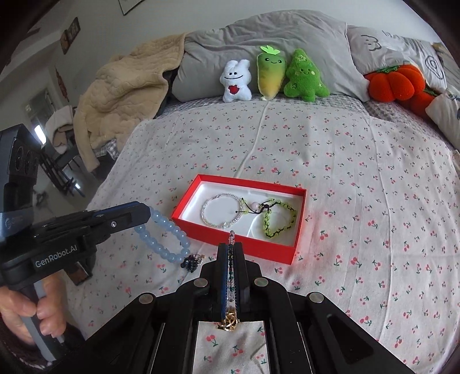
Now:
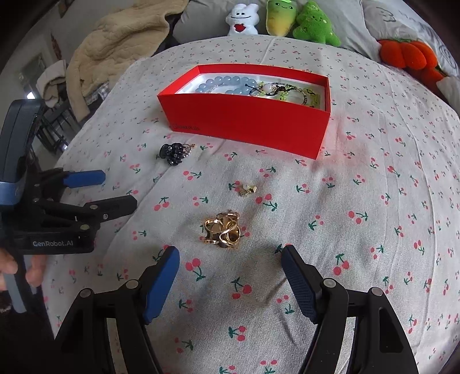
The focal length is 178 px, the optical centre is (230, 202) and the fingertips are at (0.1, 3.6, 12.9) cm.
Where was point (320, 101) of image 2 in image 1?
[296, 220]
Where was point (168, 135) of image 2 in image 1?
[183, 242]
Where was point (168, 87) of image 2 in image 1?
[178, 205]
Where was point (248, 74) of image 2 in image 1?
[241, 187]
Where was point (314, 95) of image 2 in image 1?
[293, 211]
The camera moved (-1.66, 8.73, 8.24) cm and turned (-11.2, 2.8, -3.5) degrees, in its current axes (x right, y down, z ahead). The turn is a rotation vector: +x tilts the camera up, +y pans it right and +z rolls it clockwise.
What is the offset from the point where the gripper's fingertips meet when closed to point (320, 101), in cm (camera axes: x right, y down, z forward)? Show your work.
In image 1: (296, 220)
Lens distortion: too large to triangulate
Depth by eye ≈ 14.0 cm
Right of the camera ≈ 9.0 cm
Down from the camera ≈ -10.1 cm
From the fingertips = (right, down, depth) - fingertips = (9.0, -10.1, 14.0) - (0.1, 3.6, 12.9) = (8.9, -13.7, 1.1) cm
Between the fingers? no
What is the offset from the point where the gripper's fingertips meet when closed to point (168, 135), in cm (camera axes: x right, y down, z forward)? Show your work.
In image 1: (183, 242)
Lens distortion: too large to triangulate
Depth by eye ≈ 19.8 cm
Right of the camera ≈ -7.6 cm
Down from the camera ≈ -8.2 cm
From the fingertips = (right, down, depth) - fingertips = (-7.6, -8.2, 19.8) - (0.1, 3.6, 12.9) = (-7.7, -11.8, 6.9) cm
Between the fingers? no
